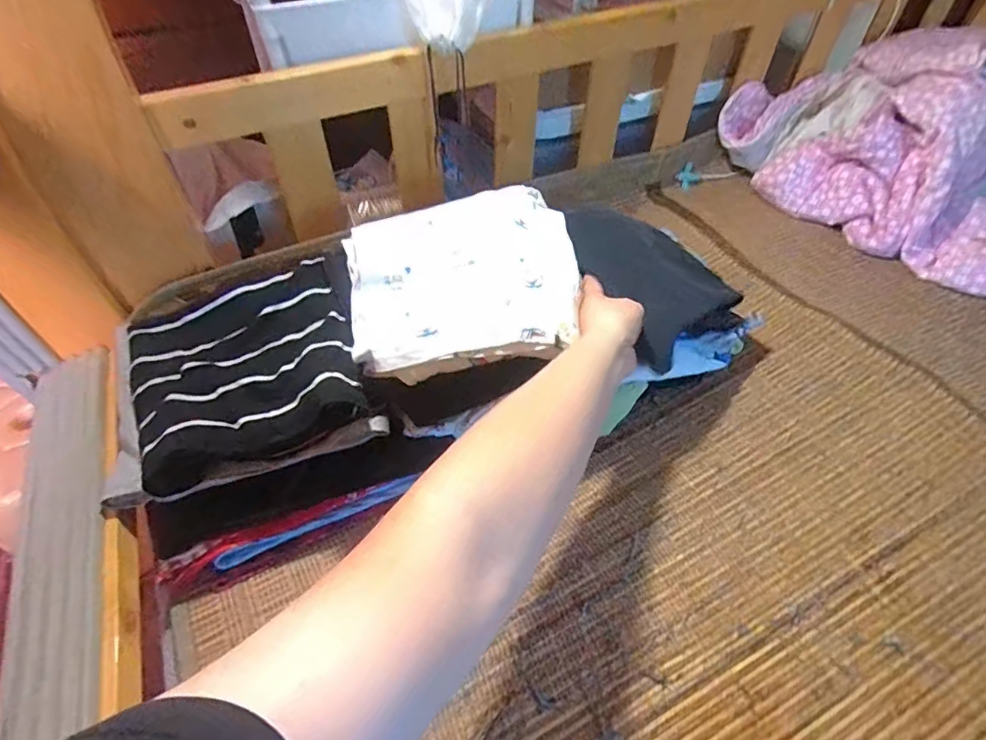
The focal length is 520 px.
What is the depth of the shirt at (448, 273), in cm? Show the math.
Opposite edges: (351, 306), (577, 262)
Real size ≈ 21.1 cm
Apparent size = √((577 - 351)² + (306 - 262)²) = 230 px
Depth = focal length × real size / apparent size = 520 × 21.1 / 230 = 47.7 cm
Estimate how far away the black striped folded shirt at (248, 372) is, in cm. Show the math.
Opposite edges: (133, 417), (352, 334)
Real size ≈ 21.1 cm
Apparent size = √((352 - 133)² + (417 - 334)²) = 234 px
Depth = focal length × real size / apparent size = 520 × 21.1 / 234 = 46.9 cm
